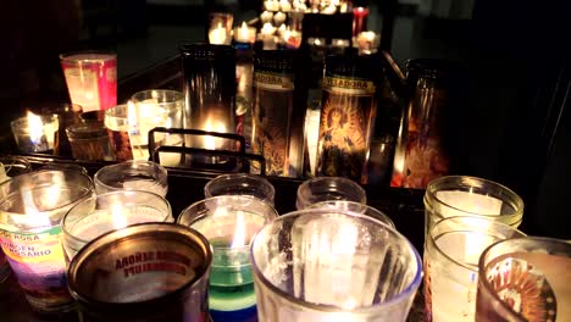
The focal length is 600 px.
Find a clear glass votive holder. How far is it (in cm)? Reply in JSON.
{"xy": [110, 216], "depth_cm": 36.5}
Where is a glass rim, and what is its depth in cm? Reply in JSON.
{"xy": [336, 307], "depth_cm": 24.6}
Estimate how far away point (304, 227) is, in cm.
31.3
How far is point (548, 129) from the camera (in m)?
0.472
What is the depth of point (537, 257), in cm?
28.1
